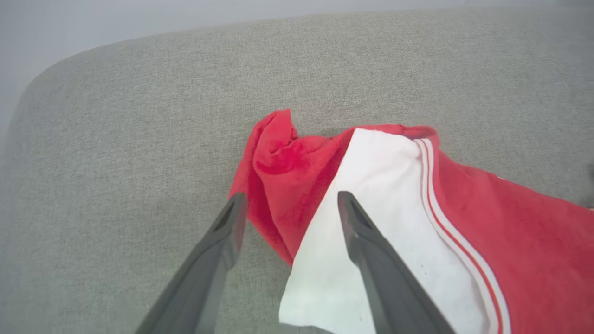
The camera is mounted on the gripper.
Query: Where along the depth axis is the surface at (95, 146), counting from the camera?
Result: Approximately 21.9 cm
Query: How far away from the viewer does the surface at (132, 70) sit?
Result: Approximately 24.9 cm
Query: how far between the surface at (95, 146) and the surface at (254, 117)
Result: Approximately 16.3 cm
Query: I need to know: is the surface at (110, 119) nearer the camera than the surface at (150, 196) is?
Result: No
